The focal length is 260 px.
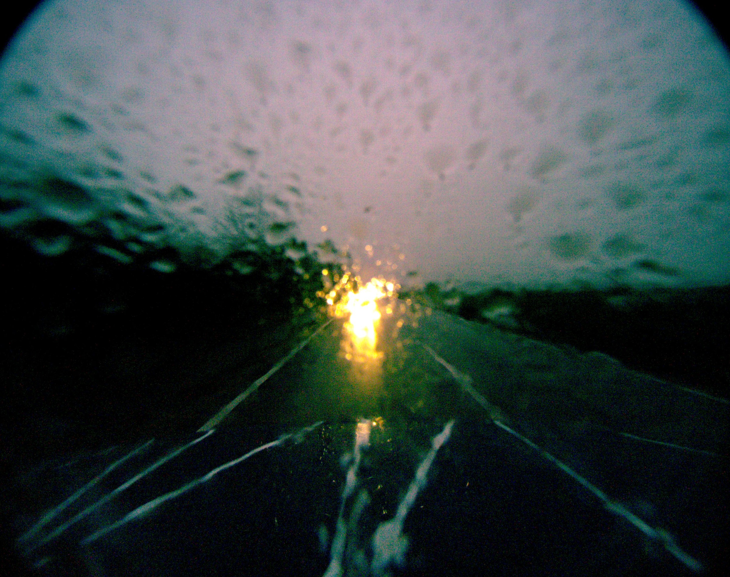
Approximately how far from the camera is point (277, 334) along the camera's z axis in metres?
11.1

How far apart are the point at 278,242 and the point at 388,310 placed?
15086 millimetres

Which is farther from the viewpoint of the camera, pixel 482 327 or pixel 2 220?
pixel 482 327

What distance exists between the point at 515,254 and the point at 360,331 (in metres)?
8.31

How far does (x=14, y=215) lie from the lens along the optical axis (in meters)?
7.81

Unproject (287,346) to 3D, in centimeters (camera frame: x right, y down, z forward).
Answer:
(-259, 179, 839)

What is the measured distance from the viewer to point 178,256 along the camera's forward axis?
1082cm

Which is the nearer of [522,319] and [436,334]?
[436,334]

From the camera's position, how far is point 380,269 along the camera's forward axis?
269 centimetres

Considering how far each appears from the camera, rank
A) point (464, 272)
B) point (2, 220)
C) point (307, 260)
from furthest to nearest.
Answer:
point (307, 260), point (2, 220), point (464, 272)

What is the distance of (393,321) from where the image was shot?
497 inches

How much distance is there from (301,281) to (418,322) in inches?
804

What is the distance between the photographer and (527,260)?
239cm

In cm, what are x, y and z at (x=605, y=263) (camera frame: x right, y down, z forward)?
(187, -22, 201)

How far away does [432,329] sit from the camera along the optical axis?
10.1 metres

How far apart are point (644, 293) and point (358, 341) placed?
241 feet

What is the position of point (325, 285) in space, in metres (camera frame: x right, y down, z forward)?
(-7.68, -1.12, 48.68)

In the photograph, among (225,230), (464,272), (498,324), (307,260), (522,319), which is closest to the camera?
(464,272)

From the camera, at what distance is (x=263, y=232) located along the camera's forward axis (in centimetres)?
2409

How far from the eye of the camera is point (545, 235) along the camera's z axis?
95.1 inches

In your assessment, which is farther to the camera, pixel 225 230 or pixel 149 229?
pixel 225 230

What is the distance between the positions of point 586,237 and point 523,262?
0.51 meters

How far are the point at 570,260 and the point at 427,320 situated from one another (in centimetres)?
1123
